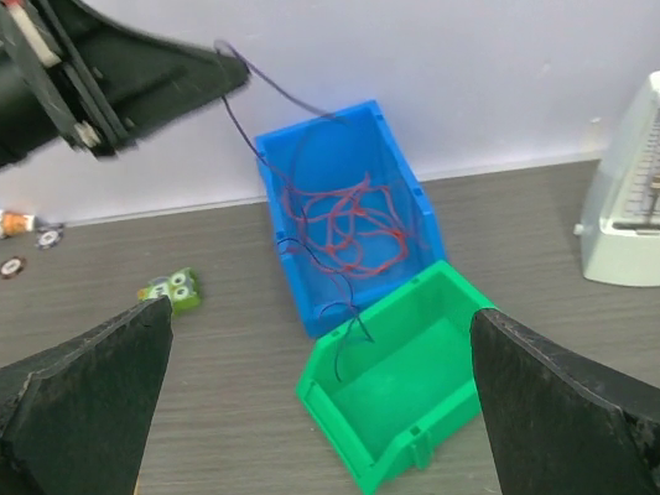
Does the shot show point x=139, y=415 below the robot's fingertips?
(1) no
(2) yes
2
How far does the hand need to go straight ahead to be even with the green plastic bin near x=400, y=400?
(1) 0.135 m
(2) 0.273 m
1
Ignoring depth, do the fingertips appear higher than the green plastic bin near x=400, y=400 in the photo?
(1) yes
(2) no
1
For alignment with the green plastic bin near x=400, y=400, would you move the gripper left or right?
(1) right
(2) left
1
